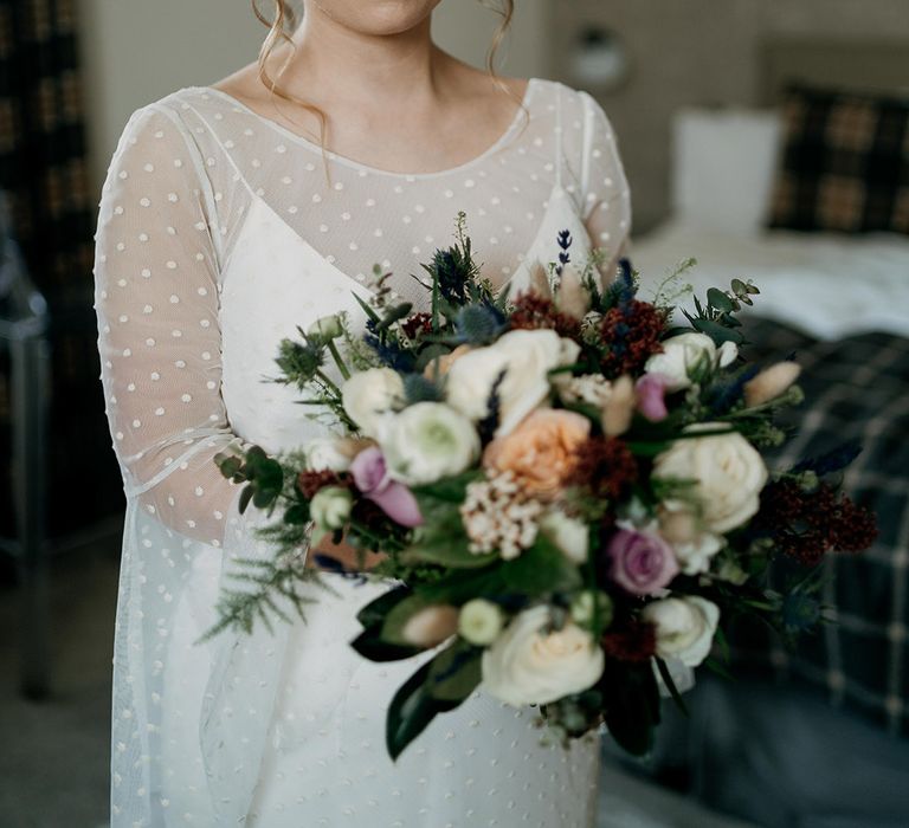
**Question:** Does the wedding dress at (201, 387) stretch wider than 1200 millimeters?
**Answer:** Nope.

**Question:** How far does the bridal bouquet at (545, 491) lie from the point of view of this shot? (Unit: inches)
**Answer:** The bridal bouquet at (545, 491) sits about 41.5 inches away.

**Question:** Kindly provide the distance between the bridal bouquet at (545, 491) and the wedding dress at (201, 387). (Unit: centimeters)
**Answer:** Best guess: 39.2 centimeters.

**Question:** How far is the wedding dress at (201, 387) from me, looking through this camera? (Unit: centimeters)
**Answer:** I'd estimate 135.1 centimeters.

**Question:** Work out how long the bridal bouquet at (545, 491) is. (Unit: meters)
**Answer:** Probably 0.407 meters.

